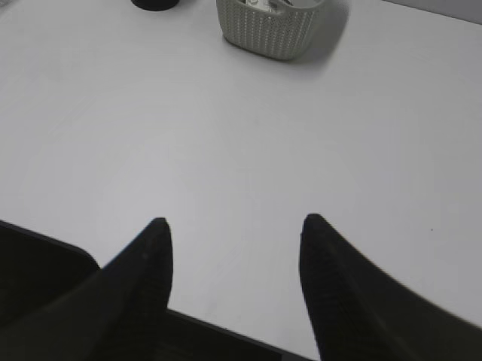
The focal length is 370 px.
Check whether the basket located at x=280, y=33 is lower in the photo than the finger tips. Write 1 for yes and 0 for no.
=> 0
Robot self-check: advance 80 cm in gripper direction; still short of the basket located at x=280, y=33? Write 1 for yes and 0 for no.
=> 0
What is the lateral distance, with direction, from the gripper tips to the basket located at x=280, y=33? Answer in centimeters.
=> right: 6.1 cm
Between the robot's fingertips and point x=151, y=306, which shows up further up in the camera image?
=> the robot's fingertips
